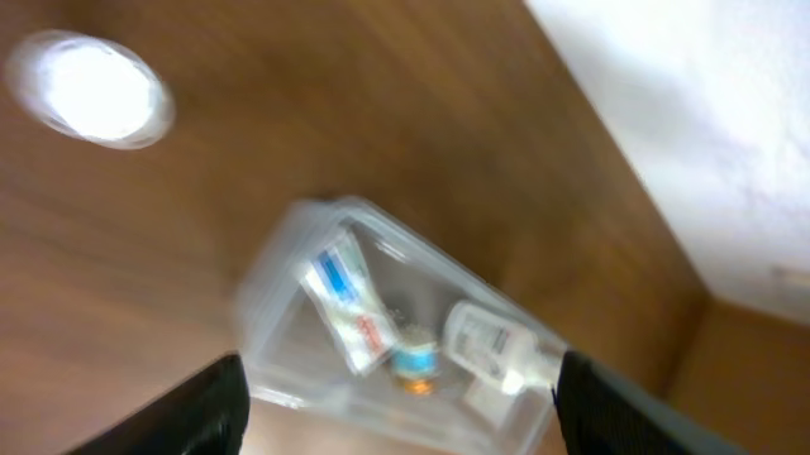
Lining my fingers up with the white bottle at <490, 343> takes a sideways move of 8 cm right.
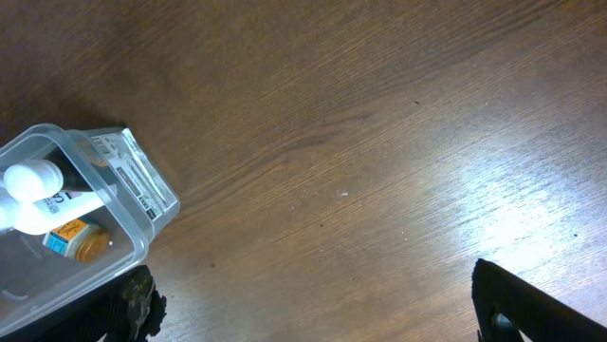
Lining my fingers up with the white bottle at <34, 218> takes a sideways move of 22 cm left.
